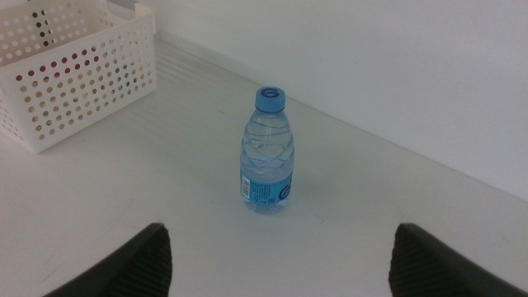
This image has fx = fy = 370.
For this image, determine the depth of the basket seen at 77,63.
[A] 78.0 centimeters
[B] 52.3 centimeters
B
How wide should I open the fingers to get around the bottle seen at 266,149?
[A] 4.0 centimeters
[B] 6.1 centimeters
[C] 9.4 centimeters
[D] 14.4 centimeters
B
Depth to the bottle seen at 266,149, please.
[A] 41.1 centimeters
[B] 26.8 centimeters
A
